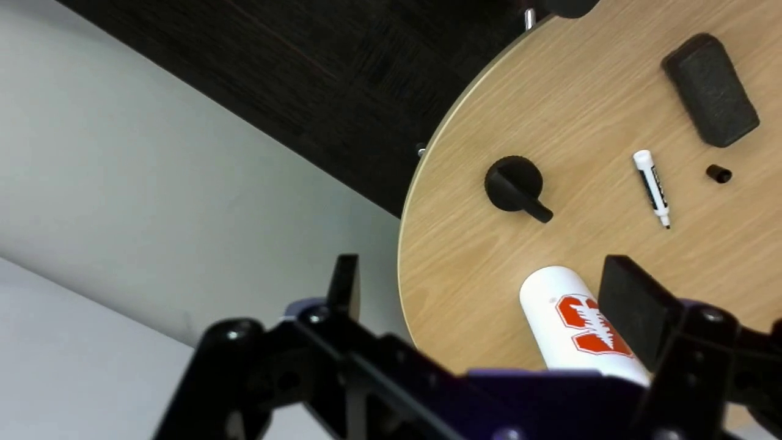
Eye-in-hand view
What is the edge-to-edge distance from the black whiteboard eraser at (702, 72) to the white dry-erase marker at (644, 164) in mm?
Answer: Roughly 51 millimeters.
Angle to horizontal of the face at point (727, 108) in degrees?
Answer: Roughly 2°.
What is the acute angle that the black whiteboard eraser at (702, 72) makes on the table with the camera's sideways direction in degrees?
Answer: Roughly 49°.
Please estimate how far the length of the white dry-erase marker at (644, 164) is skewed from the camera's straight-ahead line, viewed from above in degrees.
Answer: Roughly 30°.
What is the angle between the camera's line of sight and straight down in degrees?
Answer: Roughly 26°.
